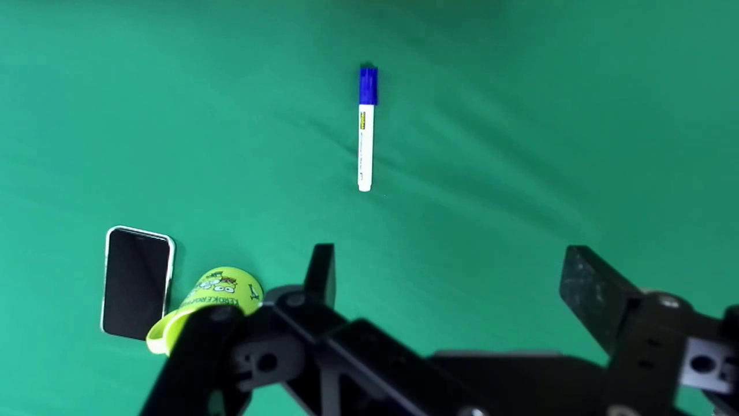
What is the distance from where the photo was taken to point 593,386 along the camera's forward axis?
0.275 feet

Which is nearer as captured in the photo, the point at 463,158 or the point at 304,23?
the point at 304,23

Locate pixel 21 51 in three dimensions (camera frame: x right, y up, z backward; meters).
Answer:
(-0.353, 0.160, -0.426)

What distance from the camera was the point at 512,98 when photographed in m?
0.465

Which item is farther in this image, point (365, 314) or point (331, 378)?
point (365, 314)

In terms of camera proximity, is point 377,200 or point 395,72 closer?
point 395,72

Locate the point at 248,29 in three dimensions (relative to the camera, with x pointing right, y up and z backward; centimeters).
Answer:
(-12.5, 18.3, -42.9)

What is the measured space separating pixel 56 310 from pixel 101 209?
154 millimetres

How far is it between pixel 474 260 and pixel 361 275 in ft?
0.471

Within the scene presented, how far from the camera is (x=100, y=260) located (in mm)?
505

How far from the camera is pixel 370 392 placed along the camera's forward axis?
3.28 inches

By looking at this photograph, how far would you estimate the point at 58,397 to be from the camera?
56.9 centimetres

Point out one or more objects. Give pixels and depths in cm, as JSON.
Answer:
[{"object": "marker", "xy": [365, 132], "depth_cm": 45.8}, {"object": "green cloth", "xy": [491, 70], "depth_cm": 45.4}]

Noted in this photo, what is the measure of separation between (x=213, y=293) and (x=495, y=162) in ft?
1.138

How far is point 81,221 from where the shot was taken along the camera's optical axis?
488 mm

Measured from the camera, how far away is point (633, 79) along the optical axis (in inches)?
18.28

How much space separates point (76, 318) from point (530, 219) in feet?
1.887

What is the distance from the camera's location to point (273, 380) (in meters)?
0.116
